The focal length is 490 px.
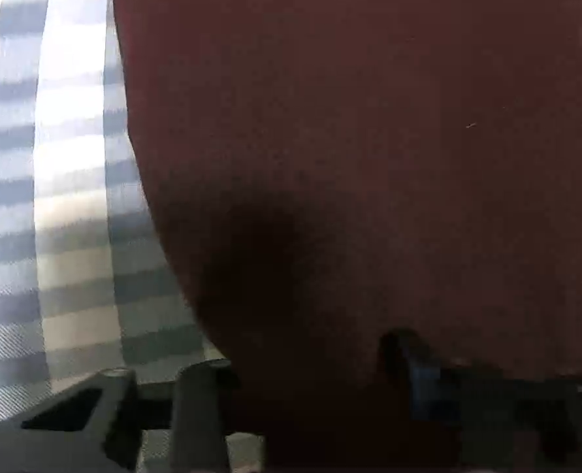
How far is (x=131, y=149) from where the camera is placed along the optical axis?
0.560ft

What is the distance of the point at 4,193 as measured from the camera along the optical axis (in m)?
0.16

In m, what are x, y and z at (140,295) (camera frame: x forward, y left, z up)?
(0.161, 0.052, -0.020)

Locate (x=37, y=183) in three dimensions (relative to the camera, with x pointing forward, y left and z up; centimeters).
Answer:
(16.0, 9.3, 1.9)

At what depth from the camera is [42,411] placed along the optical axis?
78 mm

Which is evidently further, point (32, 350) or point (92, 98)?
point (92, 98)

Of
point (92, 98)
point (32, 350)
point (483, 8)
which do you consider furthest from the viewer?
point (483, 8)

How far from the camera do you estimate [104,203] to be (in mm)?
165

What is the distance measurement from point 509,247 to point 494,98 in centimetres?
6.7

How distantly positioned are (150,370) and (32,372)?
0.139 feet

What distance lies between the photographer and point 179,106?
0.530 ft

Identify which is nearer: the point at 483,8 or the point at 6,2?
the point at 6,2

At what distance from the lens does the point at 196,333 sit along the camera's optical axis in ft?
0.53

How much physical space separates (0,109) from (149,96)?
0.07 meters

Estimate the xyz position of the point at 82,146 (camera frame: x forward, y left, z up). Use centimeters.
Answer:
(16.8, 7.8, 3.3)

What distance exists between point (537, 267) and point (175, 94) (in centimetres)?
15.5

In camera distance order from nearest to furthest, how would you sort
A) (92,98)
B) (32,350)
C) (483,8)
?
(32,350) < (92,98) < (483,8)

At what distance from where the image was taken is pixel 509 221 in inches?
7.23

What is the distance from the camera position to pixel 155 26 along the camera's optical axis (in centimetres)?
17.1

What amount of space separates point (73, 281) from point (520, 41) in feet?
0.72

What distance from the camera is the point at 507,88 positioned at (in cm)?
19.4

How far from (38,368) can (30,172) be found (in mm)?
70
